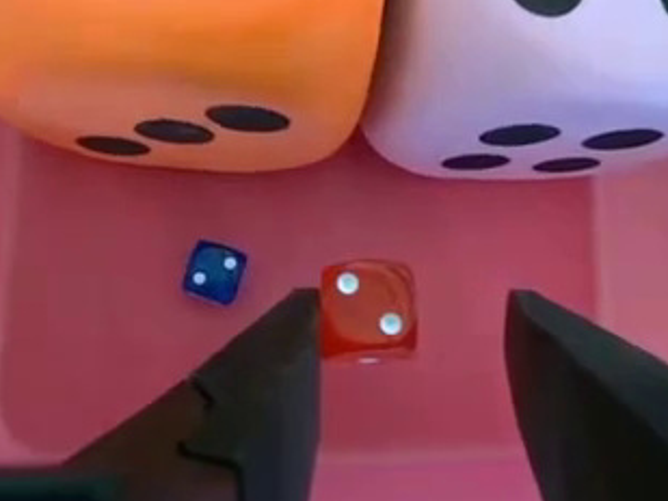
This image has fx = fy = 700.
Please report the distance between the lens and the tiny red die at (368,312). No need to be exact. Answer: 10 centimeters.
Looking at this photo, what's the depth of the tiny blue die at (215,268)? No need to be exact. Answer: 18 centimeters.
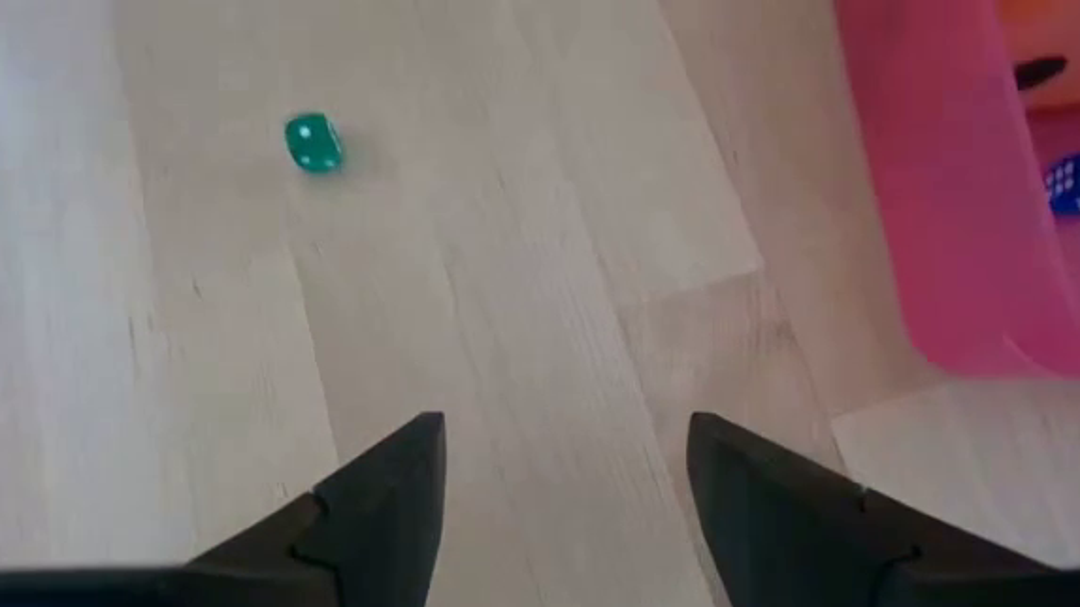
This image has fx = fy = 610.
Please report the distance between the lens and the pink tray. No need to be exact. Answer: 16 centimeters.
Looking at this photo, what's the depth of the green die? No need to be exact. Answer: 19 centimeters.
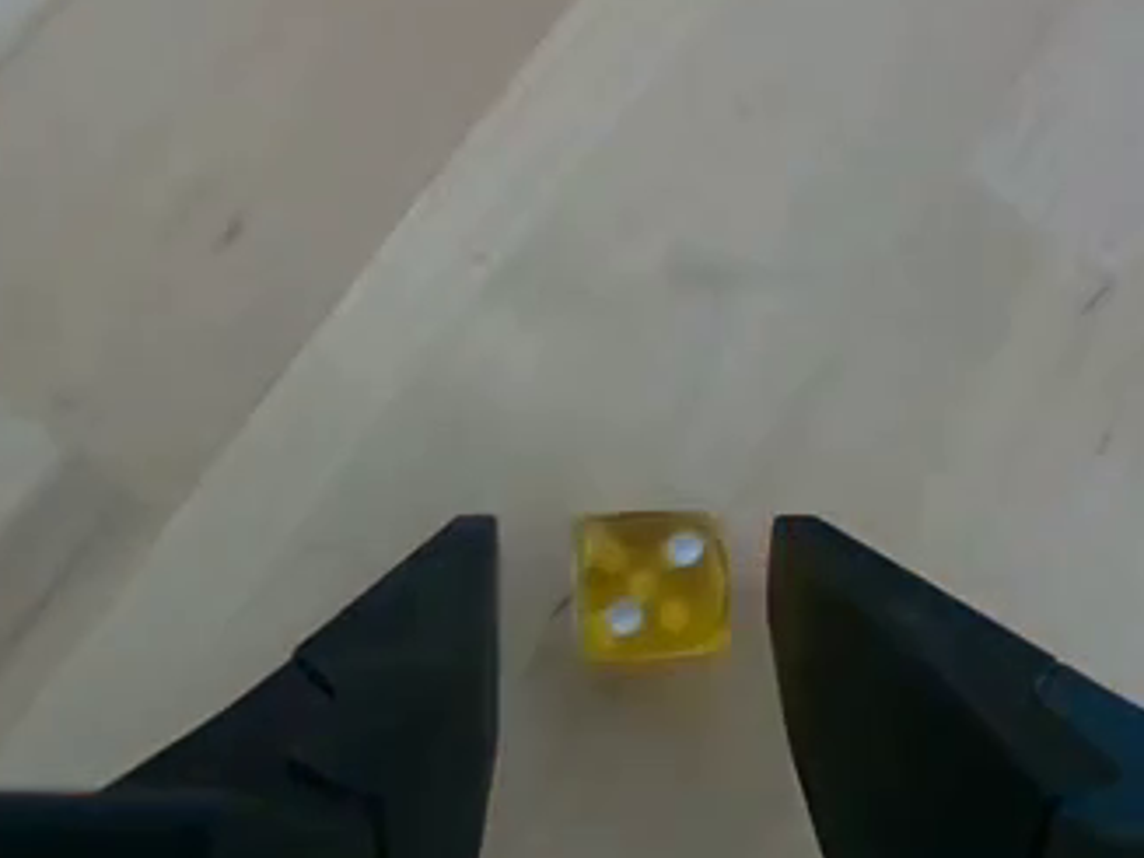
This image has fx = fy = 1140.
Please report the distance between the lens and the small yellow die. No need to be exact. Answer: 11 centimeters.
